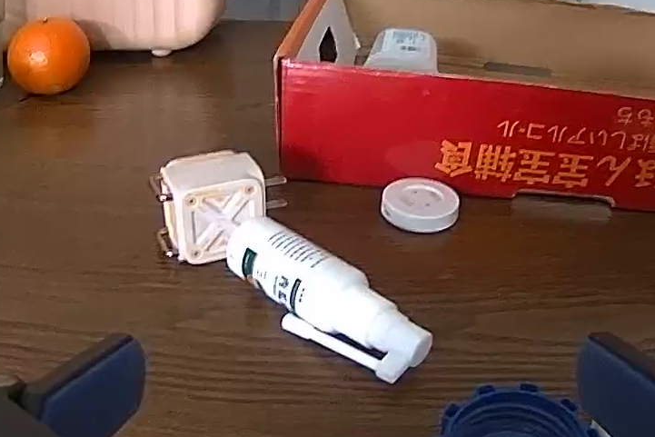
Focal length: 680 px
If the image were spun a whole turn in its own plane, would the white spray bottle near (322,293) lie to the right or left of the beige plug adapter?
right
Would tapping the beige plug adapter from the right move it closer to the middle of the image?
no
